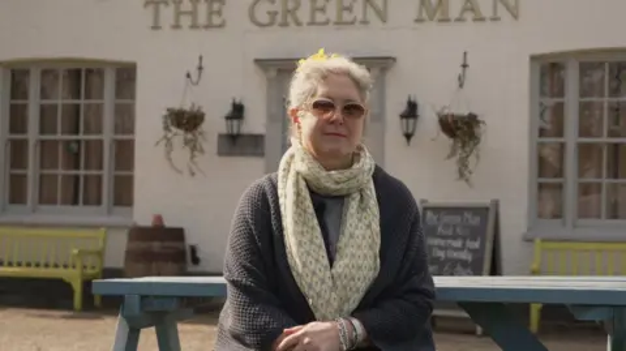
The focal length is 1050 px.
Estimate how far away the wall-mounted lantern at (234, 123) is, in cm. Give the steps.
Edges: (241, 102), (233, 143)
Real size ≈ 38.2 cm
Size in the image = √((241 − 233)² + (143 − 102)²) = 42 px
Distance from the camera = focal length × real size / size in the image = 1050 × 38.2 / 42 = 955.0 cm
